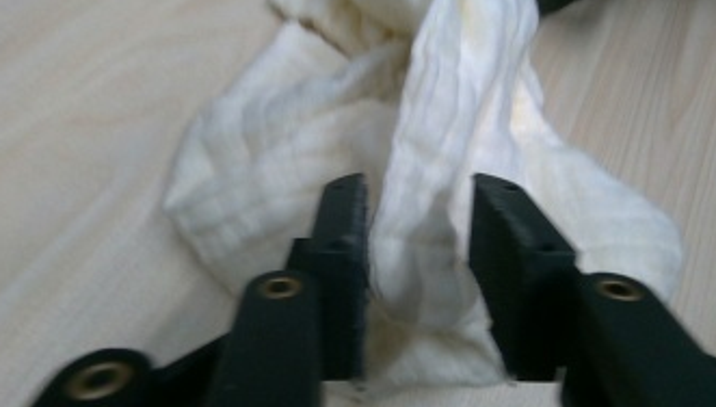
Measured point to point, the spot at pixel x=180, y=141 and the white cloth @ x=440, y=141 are 8.9 cm apart.
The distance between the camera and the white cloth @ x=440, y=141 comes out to 10.3 cm.
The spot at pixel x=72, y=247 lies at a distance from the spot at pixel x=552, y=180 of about 14.2 cm.
